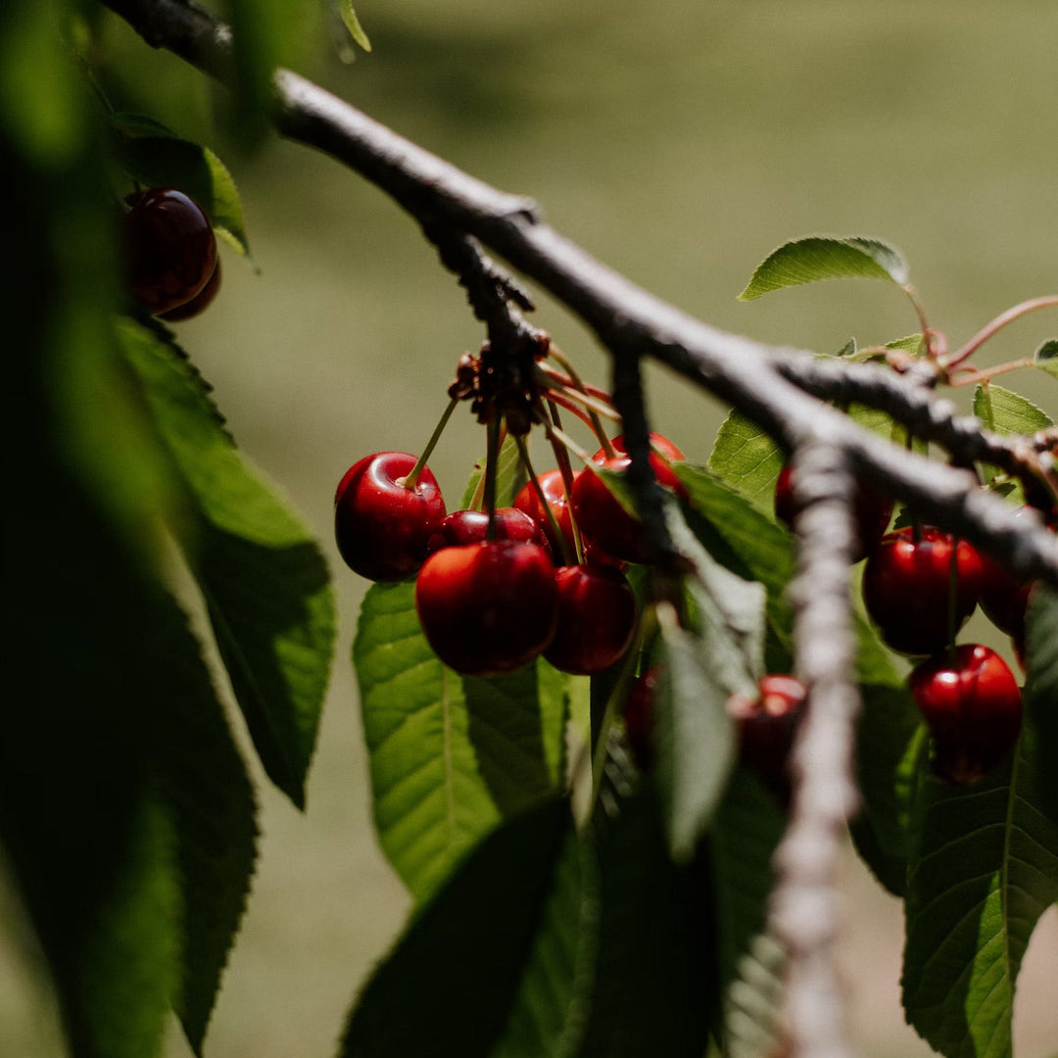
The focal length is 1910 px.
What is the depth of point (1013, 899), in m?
0.326
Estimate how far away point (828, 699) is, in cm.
21.8
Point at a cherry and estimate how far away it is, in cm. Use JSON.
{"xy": [488, 605], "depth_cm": 30.8}
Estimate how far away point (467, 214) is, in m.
0.292
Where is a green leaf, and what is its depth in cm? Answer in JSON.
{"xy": [247, 566], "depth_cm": 27.9}
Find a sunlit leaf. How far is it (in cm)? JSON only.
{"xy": [825, 264], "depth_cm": 37.3}
